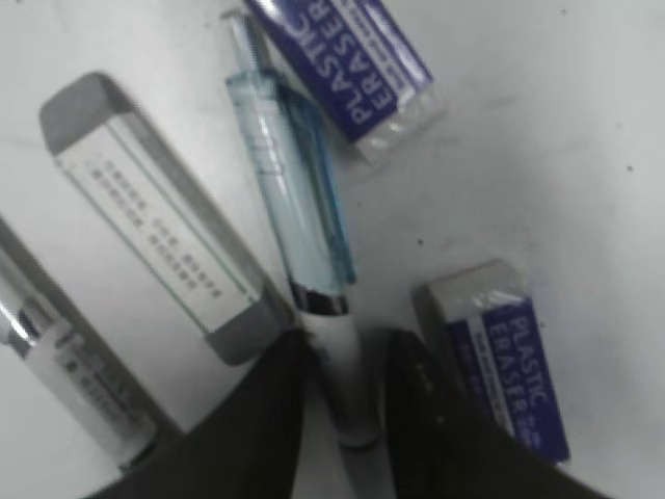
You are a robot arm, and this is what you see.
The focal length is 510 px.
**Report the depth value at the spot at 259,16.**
9.4 centimeters

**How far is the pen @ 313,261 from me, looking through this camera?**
10.7 centimeters

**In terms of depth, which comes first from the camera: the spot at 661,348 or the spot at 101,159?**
the spot at 101,159

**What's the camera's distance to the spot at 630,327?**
12.3 centimeters

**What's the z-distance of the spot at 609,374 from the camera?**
12.6 centimeters

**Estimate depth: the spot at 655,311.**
12.2 centimeters

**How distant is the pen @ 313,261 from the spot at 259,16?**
4.8 centimeters

